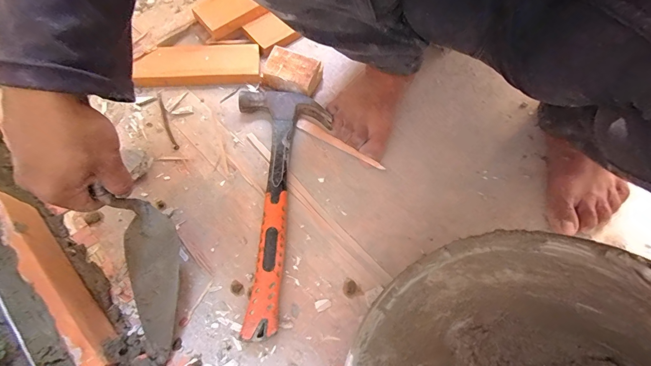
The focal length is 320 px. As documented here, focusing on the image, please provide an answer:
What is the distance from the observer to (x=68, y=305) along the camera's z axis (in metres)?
0.31

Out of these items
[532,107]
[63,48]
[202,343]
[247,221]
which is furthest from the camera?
[532,107]

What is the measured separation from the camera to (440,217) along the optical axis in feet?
1.35

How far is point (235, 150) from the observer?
435 millimetres

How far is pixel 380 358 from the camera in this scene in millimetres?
282

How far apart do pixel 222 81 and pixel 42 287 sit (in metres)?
0.32

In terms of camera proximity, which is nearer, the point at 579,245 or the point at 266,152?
the point at 579,245

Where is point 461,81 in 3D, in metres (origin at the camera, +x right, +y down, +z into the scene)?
(0.206, -0.153, 0.490)

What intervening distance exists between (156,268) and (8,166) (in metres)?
0.27

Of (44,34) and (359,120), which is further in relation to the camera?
(359,120)

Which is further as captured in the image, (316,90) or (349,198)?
(316,90)

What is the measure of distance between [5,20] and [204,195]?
239mm

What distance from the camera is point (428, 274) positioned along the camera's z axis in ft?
0.92

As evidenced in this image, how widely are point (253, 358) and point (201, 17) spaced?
1.493 ft

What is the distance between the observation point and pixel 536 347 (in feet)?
0.94

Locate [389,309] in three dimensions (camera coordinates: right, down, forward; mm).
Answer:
(56, 111, 286)

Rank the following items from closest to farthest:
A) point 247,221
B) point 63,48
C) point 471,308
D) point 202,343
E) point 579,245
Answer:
point 579,245 → point 63,48 → point 471,308 → point 202,343 → point 247,221

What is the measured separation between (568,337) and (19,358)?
468 millimetres

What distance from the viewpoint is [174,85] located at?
0.47 m

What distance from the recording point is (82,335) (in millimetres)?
296

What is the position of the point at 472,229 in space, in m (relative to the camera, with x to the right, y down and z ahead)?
(0.184, 0.058, 0.405)

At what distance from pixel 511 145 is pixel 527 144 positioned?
0.88 inches

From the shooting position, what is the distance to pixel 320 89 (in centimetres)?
48.2
